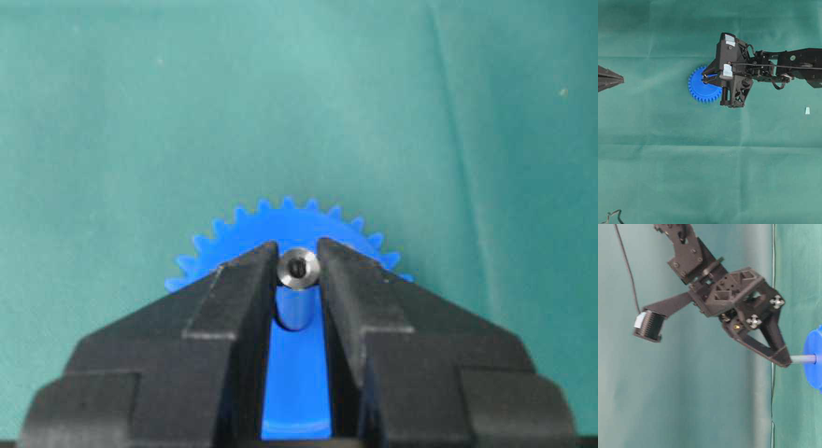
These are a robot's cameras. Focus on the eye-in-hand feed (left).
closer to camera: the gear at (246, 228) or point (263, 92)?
The gear at (246, 228) is closer to the camera.
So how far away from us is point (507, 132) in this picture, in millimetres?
Roughly 257 mm.
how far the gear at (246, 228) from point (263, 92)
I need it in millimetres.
Around 82 mm.
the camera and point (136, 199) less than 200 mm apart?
no
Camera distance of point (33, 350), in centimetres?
About 22.8 cm from the camera.
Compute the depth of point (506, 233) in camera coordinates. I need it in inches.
9.8 in from the camera.
